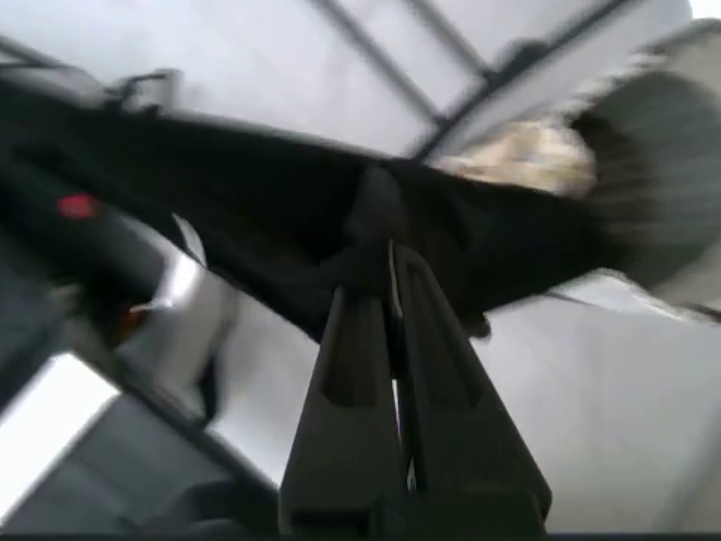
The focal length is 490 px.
is point x=56, y=429 closer than 220 millimetres to the camera
(yes/no)
No.
Report the point-to-point distance between point x=56, y=429 and point x=625, y=47. A rough figure will do. Write numbers in words.
One thousand two hundred forty-four millimetres.
From this vantage point, how far off is point x=547, y=93? A rough figure will do. Write numbers in words.
One thousand twenty-six millimetres.
So which is further, point x=524, y=322 or point x=164, y=316?
Point x=524, y=322.
